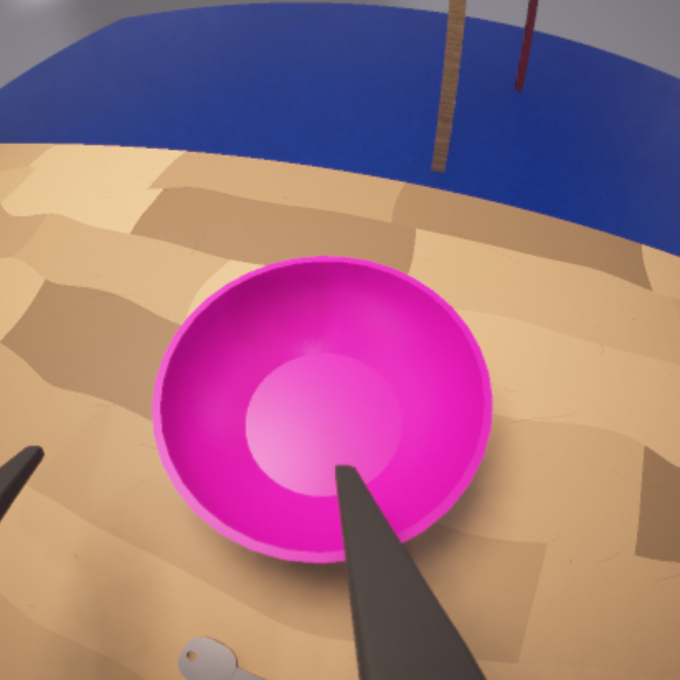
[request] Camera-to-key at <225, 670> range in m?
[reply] Approximately 0.112 m
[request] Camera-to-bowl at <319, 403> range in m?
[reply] Approximately 0.170 m
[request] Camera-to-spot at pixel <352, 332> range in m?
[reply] Approximately 0.182 m
